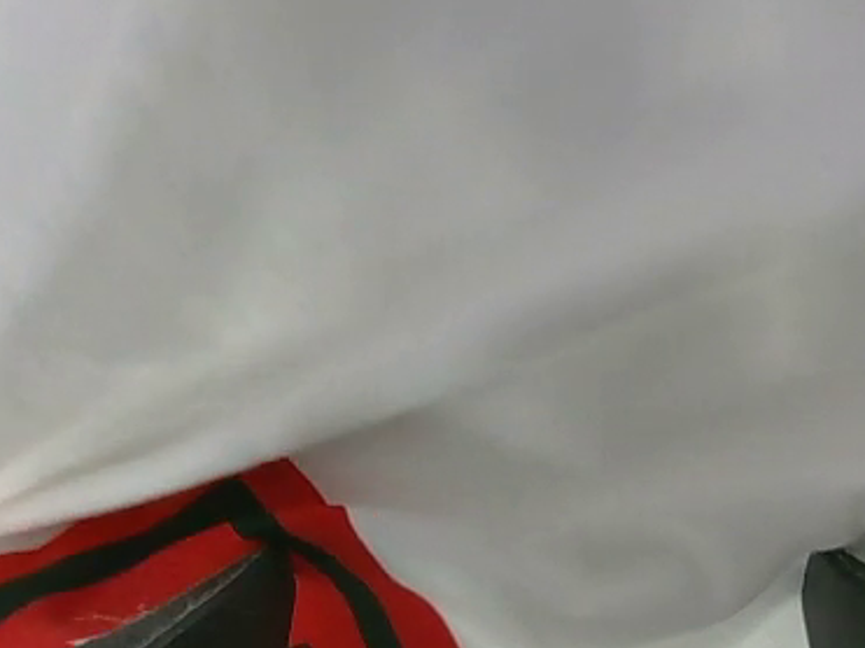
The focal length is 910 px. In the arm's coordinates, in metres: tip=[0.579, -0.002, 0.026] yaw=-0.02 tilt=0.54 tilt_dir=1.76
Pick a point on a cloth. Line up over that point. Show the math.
Cloth: at (656, 243)
Going straight down, the gripper lands at: (549, 550)
Error right in the picture ~ 0.017 m
Error up in the picture ~ 0.051 m
Picture right, in the arm's axes = (cos(yaw), sin(yaw)) = (cos(-0.02), sin(-0.02)) = (1.000, -0.020)
Picture up, in the arm's axes = (-sin(yaw), cos(yaw)) = (0.020, 1.000)
Move = error right * picture right + error up * picture up = 0.017 * (1.000, -0.020) + 0.051 * (0.020, 1.000) = (0.018, 0.051) m
Goal = tip + move = (0.579, -0.002) + (0.018, 0.051) = (0.597, 0.049) m
Distance to move = sqrt(0.018**2 + 0.051**2) = 0.054 m
Lined up already (within 0.02 m)? 0.054 >= 0.02, so no
